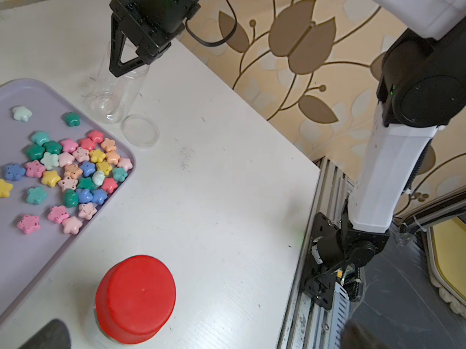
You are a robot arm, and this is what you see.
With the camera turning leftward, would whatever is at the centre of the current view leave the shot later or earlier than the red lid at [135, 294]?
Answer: earlier
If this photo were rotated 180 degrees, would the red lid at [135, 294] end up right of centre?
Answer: yes
